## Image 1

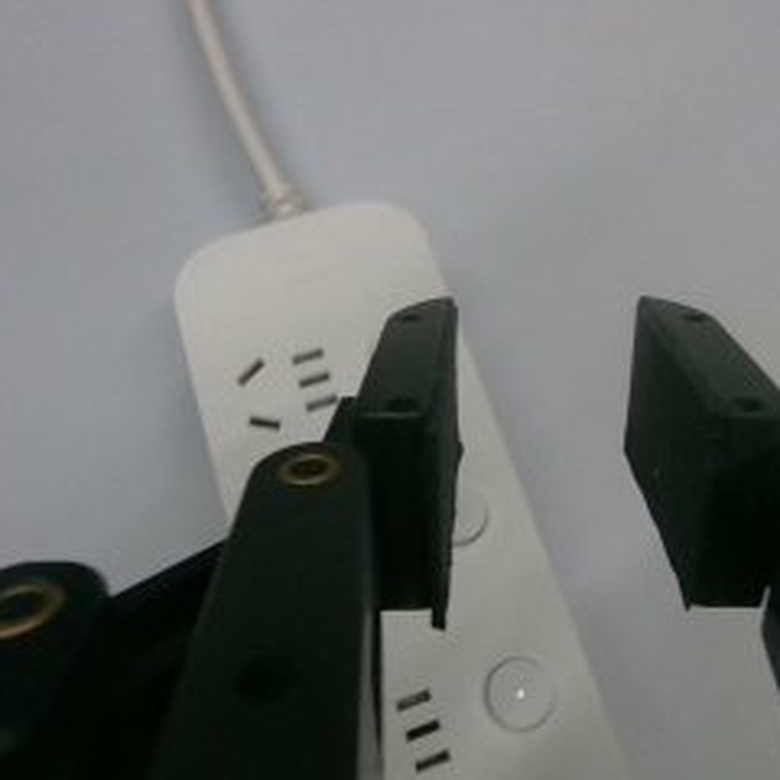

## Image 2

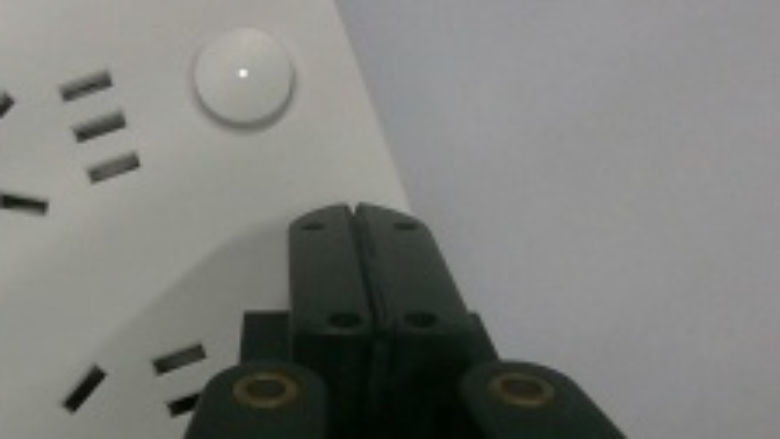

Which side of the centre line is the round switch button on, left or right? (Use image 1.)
right
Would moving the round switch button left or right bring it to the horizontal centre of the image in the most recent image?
right
